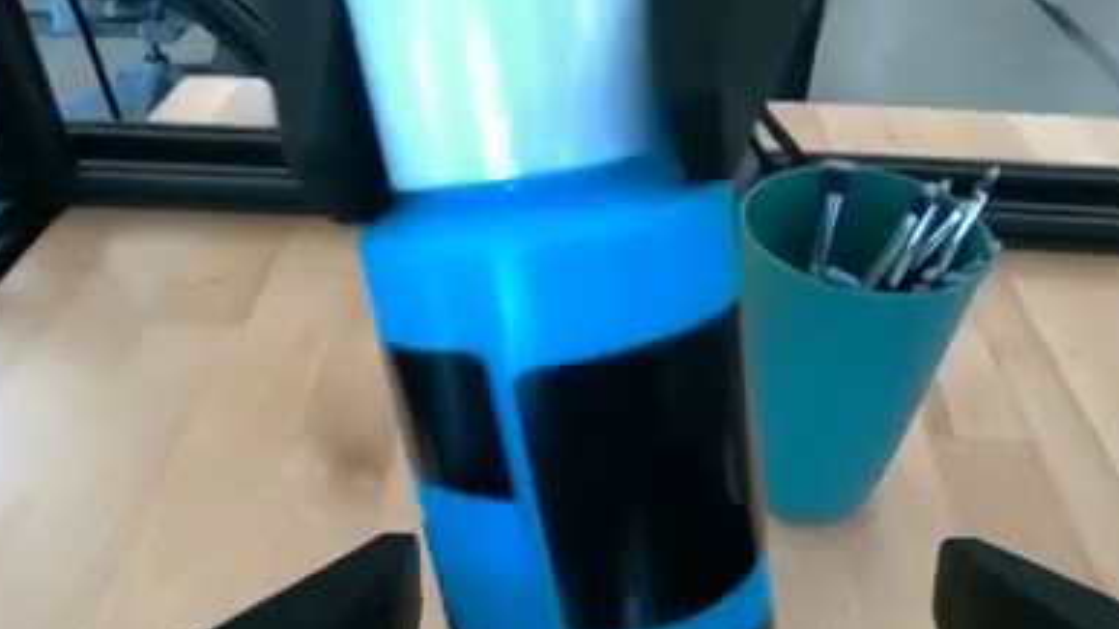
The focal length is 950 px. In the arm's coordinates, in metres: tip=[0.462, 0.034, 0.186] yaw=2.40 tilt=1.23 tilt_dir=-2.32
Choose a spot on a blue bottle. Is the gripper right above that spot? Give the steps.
Blue bottle: at (552, 259)
Where the gripper would land: (692, 576)
Offset right in the image ≈ -0.015 m
Offset up in the image ≈ -0.011 m, after correcting for the viewing angle (in raw pixels, the point is above the landing spot)
Image right, in the arm's axes = (cos(yaw), sin(yaw)) = (cos(2.40), sin(2.40)) = (-0.737, 0.675)
Image up, in the arm's axes = (-sin(yaw), cos(yaw)) = (-0.675, -0.737)
Move = offset right × image right + offset up × image up = -0.015 × (-0.737, 0.675) + (-0.011) × (-0.675, -0.737) = (0.018, -0.002) m
Target = tip + move = (0.462, 0.034) + (0.018, -0.002) = (0.480, 0.032) m
Distance to move = √(0.018² + (-0.002)²) = 0.018 m
Lined up (within 0.02 m)? 0.018 < 0.02, so yes
